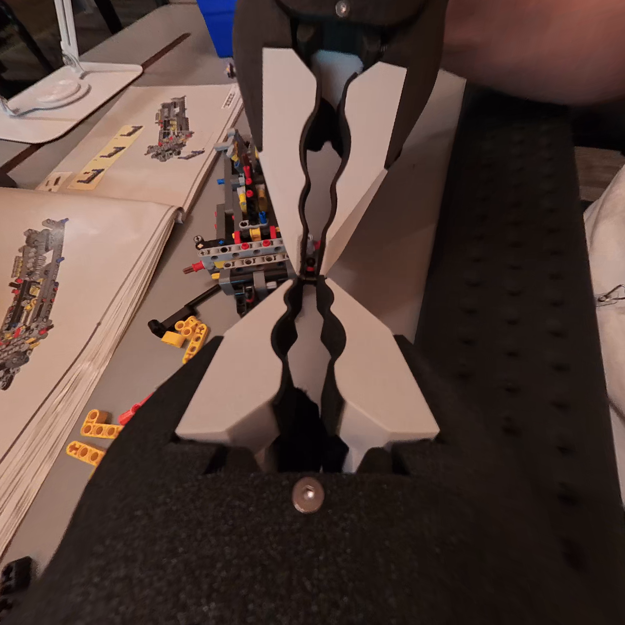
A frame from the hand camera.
Q: The grey table at (142, 365) — depth?
A: The z-distance from the camera to the grey table at (142, 365) is 18.8 cm.
Q: how far away is the partly built lego chassis at (241, 249) from the camera in this shot
A: Looking through the camera, the partly built lego chassis at (241, 249) is about 19.8 cm away.
Q: Give me the depth of the open instruction booklet at (84, 270).
A: The picture puts the open instruction booklet at (84, 270) at a depth of 22.5 cm.
Q: Find the depth of pixel (97, 250).
A: In this image, the depth of pixel (97, 250) is roughly 23.1 cm.
Q: Is pixel (277, 161) less than 27 cm out from the lens?
A: yes
